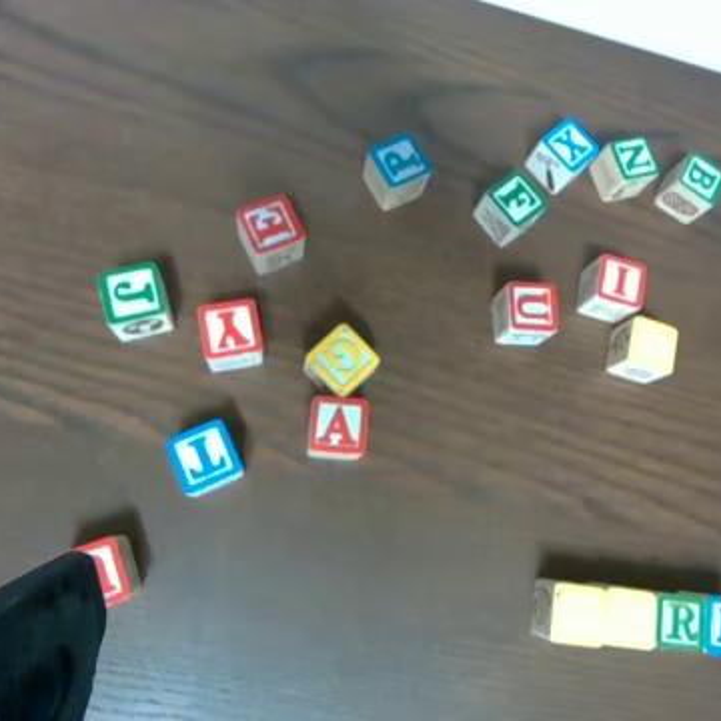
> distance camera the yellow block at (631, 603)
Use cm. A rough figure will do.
Somewhere near 36 centimetres.
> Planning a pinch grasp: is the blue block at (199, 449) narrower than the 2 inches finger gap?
Yep.
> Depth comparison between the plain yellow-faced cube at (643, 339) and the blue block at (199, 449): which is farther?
I'd go with the plain yellow-faced cube.
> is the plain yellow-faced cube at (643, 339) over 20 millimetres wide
Yep.
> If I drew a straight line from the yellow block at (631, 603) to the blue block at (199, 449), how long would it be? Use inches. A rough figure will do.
It comes to 10 inches.
